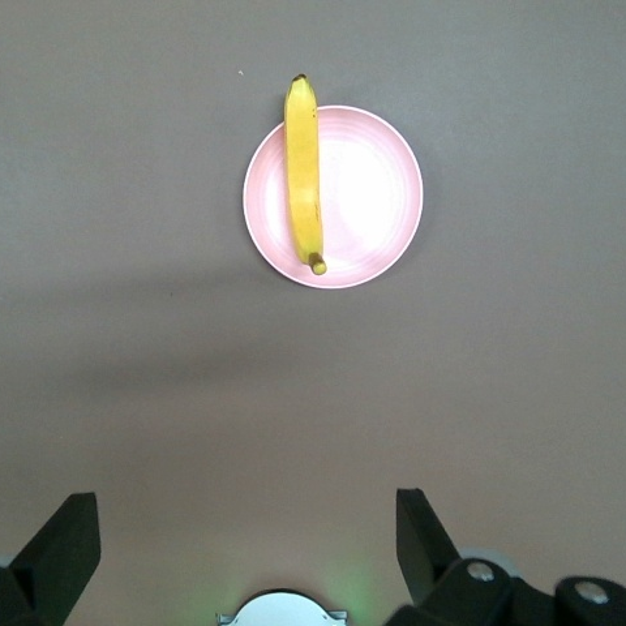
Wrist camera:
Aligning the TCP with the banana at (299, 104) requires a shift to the right.
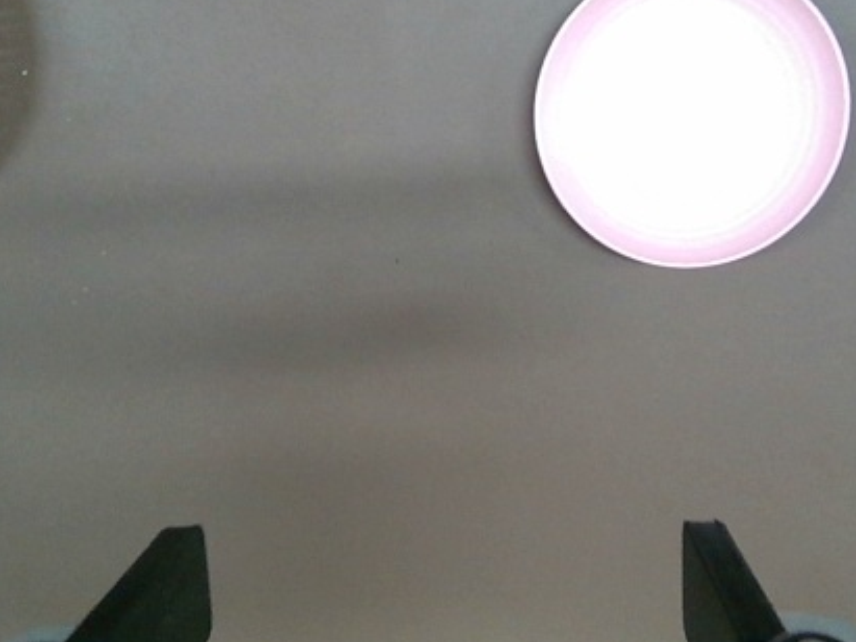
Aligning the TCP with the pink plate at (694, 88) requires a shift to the right.
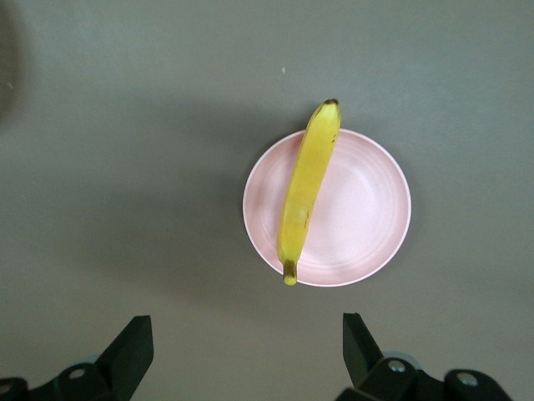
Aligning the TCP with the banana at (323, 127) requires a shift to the right.
